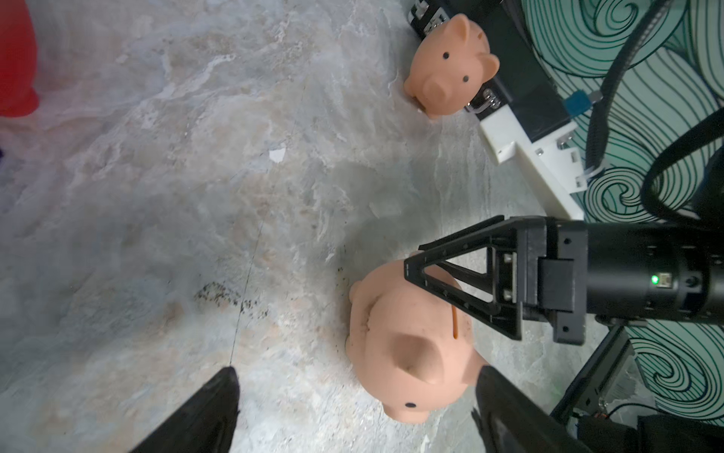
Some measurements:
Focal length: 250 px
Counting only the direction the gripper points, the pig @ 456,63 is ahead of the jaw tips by 0.315 m.
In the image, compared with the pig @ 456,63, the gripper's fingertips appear lower.
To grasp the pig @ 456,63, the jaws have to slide right.
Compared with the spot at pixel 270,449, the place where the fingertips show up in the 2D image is higher.
